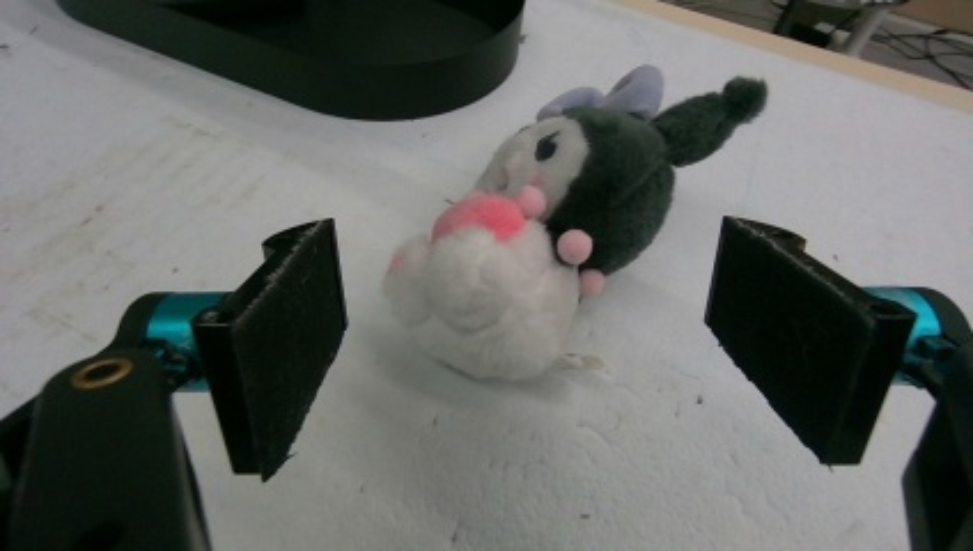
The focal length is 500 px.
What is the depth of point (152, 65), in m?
0.256
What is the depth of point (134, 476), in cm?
5.0
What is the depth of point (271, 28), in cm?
28.4
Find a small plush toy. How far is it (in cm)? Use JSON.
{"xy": [478, 283], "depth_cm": 12.8}
